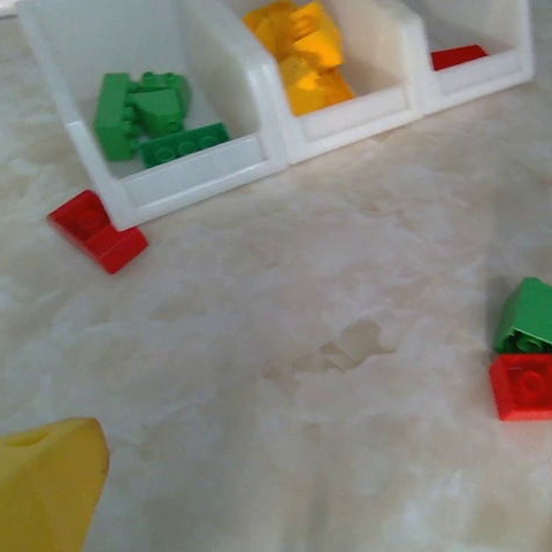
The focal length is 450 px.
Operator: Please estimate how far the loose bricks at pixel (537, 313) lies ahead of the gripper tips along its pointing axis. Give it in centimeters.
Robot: 15.3 centimeters
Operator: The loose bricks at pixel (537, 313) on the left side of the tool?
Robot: Nope
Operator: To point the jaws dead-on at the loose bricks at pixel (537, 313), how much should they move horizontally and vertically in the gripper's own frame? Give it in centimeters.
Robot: 11.8 centimeters right, 5.7 centimeters down
